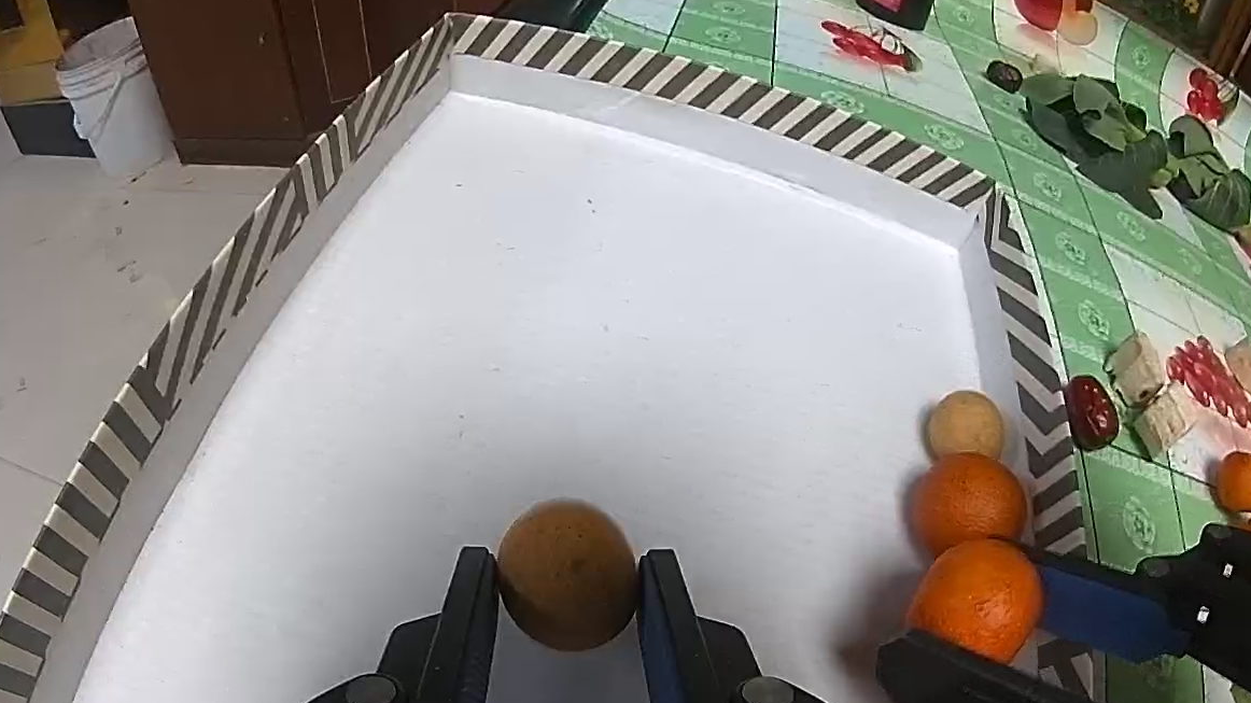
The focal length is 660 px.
Could a parallel gripper set to 50 mm close around the round brown fruit?
yes

What's the range from the camera to the white tray in mm? Number only.
199

Please tell me the depth of the round brown fruit as seen from the camera. Use mm. Number only.
109

